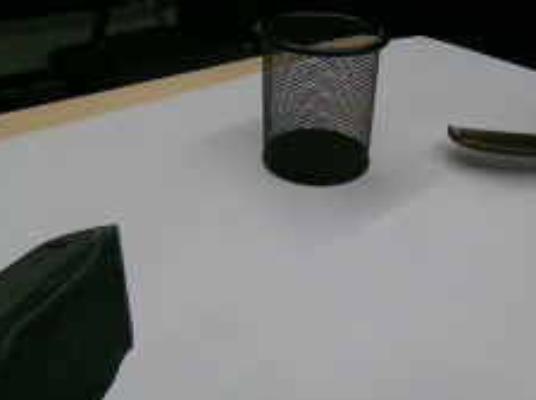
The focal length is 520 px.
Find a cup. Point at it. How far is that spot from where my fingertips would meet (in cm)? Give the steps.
Where the fingertips would meet: at (386, 279), depth ≈ 11.4 cm
Cup: at (318, 96), depth ≈ 33.4 cm
Ahead = object depth - fingertip depth = 33.4 - 11.4 = 22.0 cm
Right of the fingertips ≈ -2.6 cm
Down from the fingertips ≈ -10.4 cm
Total distance = √(ahead² + right² + down²) = √(22.0² + (-2.6)² + (-10.4)²) = 24.5 cm
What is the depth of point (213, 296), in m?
0.277
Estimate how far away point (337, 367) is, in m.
0.245
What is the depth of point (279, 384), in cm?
23.6
